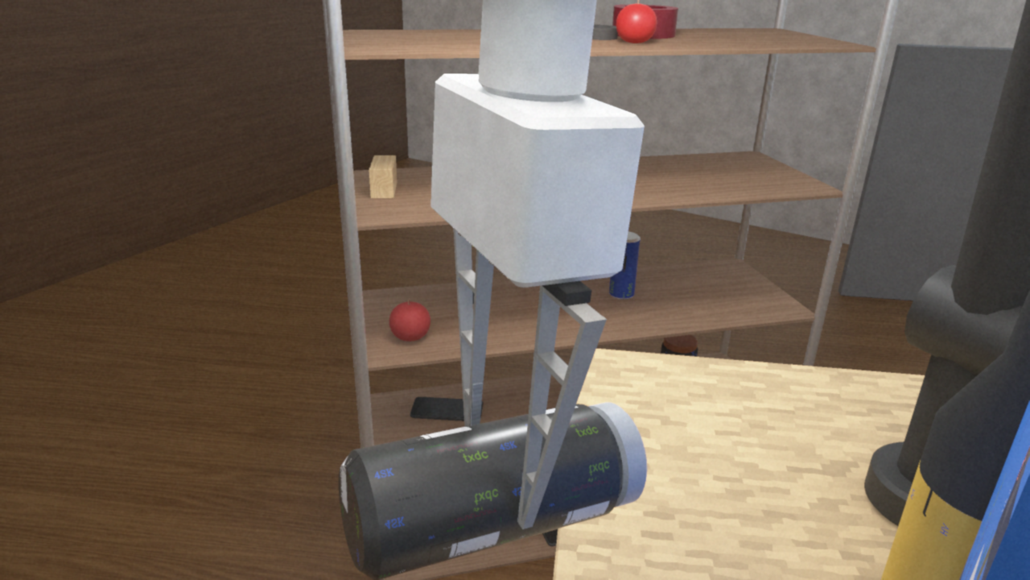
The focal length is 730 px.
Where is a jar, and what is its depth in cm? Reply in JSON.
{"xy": [480, 488], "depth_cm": 33.5}
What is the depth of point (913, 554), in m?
0.459
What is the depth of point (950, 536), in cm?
43.2
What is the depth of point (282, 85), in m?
3.398
